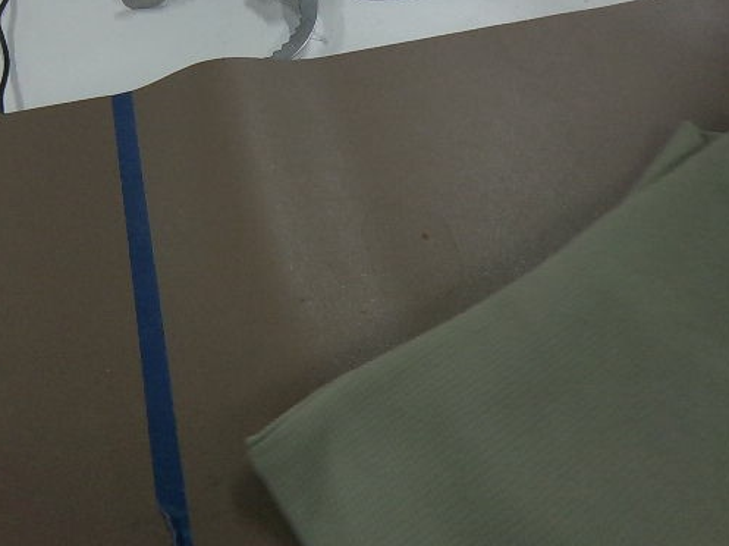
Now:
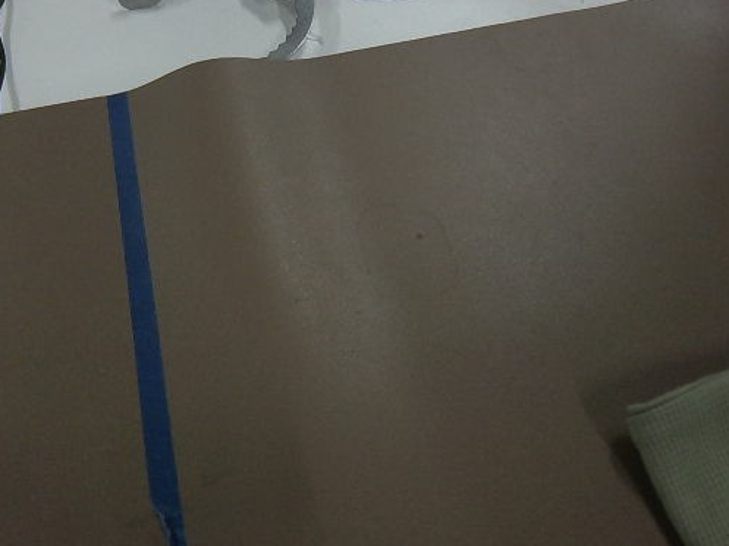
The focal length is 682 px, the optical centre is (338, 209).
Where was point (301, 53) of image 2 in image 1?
[305, 53]
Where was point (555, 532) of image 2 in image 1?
[561, 533]
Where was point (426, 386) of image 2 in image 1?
[431, 387]
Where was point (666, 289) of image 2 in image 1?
[672, 290]
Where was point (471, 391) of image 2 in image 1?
[477, 391]
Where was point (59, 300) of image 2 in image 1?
[64, 299]
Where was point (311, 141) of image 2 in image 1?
[316, 141]
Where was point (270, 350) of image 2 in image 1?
[275, 350]
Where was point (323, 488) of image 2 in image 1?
[328, 488]
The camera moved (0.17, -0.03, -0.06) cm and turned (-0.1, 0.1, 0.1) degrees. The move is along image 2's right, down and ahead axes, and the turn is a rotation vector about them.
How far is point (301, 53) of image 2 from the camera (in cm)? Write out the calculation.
Match in image 1: (305, 53)
Lens distortion: small
With the camera's turn undone = (305, 53) rotated by (0.1, -0.1, -0.1) degrees = (304, 52)
Disparity in x = 304 - 301 = 3 px, too small to triangulate
Estimated depth: about 50.4 cm
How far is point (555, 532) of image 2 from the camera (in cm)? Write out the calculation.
Match in image 1: (561, 533)
Lens distortion: small
With the camera's turn undone = (561, 533) rotated by (0.1, -0.1, -0.1) degrees = (560, 531)
Disparity in x = 560 - 555 = 5 px, too small to triangulate
Estimated depth: about 23.5 cm
